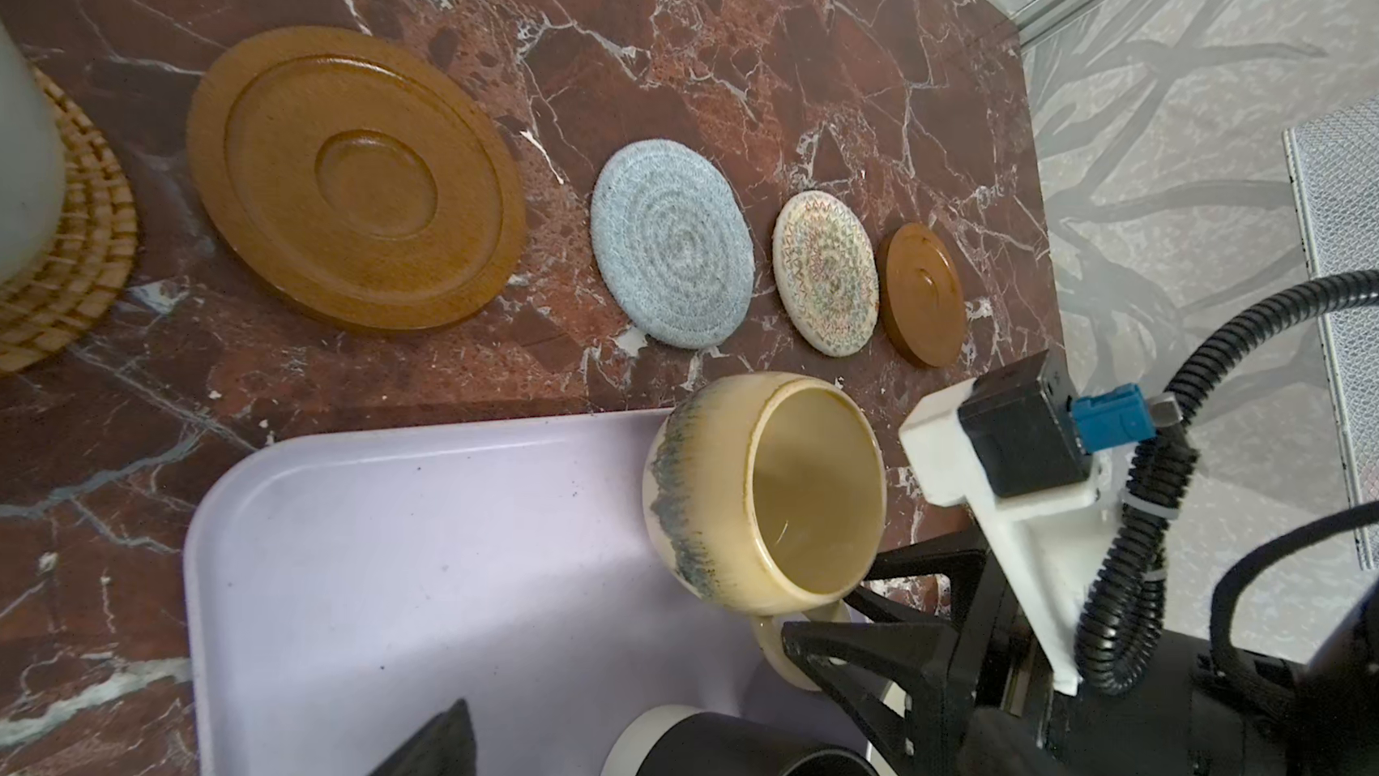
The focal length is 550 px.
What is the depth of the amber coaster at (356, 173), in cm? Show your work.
Real size ≈ 10.6 cm
Opposite edges: (271, 284), (440, 72)
Size in pixels = √((440 - 271)² + (284 - 72)²) = 271 px
Distance = focal length × real size / size in pixels = 550 × 10.6 / 271 = 21.5 cm
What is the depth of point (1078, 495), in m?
0.140
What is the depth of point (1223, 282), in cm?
57.2
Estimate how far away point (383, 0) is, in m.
0.227
